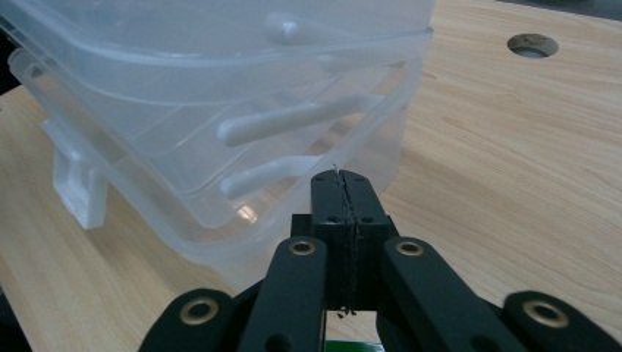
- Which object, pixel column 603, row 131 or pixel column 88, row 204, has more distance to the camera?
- That would be pixel column 603, row 131.
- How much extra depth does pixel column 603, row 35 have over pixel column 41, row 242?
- Estimated 0.068 m.
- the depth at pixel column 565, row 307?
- 0.057 m.
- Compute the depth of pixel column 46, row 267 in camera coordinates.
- Roughly 0.260 m from the viewpoint.
